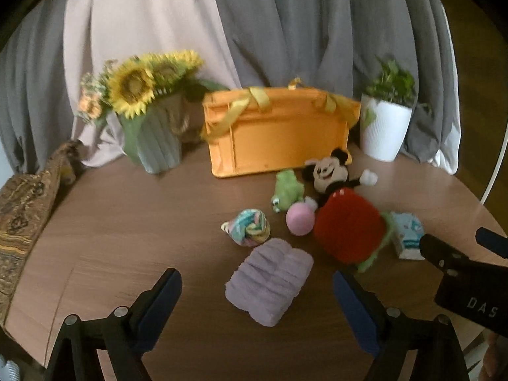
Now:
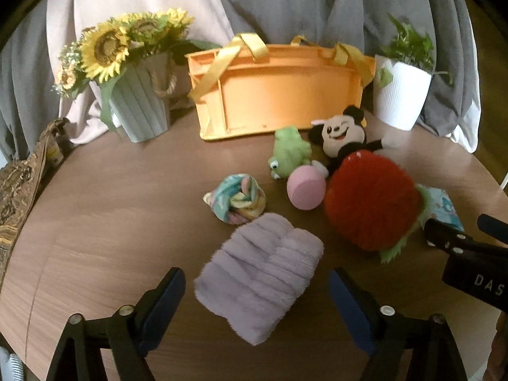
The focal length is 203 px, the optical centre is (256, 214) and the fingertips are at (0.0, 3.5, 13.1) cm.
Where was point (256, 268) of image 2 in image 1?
[269, 274]
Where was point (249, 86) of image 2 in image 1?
[255, 133]
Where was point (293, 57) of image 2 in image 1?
[291, 107]
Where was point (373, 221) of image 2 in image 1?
[348, 242]
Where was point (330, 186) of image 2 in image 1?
[318, 216]
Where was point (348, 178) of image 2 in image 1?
[331, 213]
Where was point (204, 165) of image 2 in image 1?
[217, 198]
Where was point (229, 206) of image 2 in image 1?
[245, 233]
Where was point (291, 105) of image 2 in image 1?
[289, 148]
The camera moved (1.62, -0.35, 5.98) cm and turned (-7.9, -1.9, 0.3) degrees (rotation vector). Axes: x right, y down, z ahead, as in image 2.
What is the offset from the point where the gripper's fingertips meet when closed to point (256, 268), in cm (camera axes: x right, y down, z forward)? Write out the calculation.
Match in image 1: (269, 274)
Lens distortion: small
With the camera's turn undone = (269, 274) rotated by (7.9, 1.9, -0.3) degrees = (276, 245)
Parallax in y = 245 - 268 = -23 px
Pixels from centre = 245 - 214 = 31 px
Depth = (focal length * move down - pixels from centre * move ahead) / parallax = (203 * (-0.35) - 31 * 5.98) / (-23) = (-71.05 - 185.38) / (-23) = -256.43 / (-23) = 11.1 cm
Right of the camera = (x - centre x) * depth / focal length = (256 - 256) * 11.1 / 203 = 0.0 cm
Down from the camera = (y - centre y) * depth / focal length = (268 - 214) * 11.1 / 203 = 3.0 cm
Offset = (right, down, depth) - fingertips = (0.0, 3.0, 11.1) - (0.0, 3.5, 13.1) = (0.0, -0.5, -2.0) cm
If I closed now, would that point be between the fingertips? yes
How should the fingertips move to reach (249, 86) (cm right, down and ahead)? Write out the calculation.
Match in image 1: (255, 133)
Lens distortion: too large to triangulate
Depth: about 24.0 cm
Right of the camera: about -1.0 cm
Down from the camera: about -17.6 cm
Offset = (right, down, depth) - fingertips = (-1.0, -17.6, 24.0) - (0.0, 3.5, 13.1) = (-1.0, -21.1, 10.9) cm
If I closed now, would that point be between the fingertips? no
